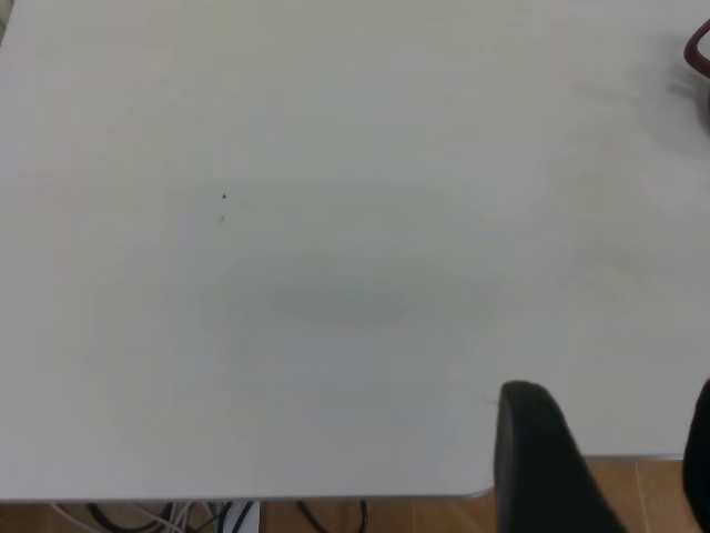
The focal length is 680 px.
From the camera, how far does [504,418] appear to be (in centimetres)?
11.4

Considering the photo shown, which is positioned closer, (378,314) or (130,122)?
(378,314)

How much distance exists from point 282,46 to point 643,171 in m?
0.330

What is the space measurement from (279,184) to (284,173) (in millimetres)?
11

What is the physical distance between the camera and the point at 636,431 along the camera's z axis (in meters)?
0.463

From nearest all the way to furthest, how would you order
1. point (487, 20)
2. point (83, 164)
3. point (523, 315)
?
1. point (523, 315)
2. point (83, 164)
3. point (487, 20)

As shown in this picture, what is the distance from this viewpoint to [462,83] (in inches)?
23.50

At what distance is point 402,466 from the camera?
454mm

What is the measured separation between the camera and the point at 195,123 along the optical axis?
58.0 cm

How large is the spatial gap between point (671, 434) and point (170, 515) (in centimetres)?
89.2

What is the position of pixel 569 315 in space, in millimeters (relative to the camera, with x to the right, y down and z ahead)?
(152, 30, 500)

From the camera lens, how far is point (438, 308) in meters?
0.504

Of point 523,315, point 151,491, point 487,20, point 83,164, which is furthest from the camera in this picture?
point 487,20

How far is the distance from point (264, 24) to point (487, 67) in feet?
0.679

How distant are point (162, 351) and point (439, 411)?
0.202m

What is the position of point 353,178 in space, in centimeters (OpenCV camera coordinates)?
(-0.8, -7.9, 55.5)

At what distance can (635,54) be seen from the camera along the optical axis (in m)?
0.609

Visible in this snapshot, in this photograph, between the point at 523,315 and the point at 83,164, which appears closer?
the point at 523,315

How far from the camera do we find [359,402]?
18.62 inches

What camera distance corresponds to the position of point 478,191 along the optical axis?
54.9 centimetres

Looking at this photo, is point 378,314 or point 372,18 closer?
point 378,314

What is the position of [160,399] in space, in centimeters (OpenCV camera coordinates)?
(-14.1, 8.7, 47.6)

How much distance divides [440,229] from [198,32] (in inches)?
11.64
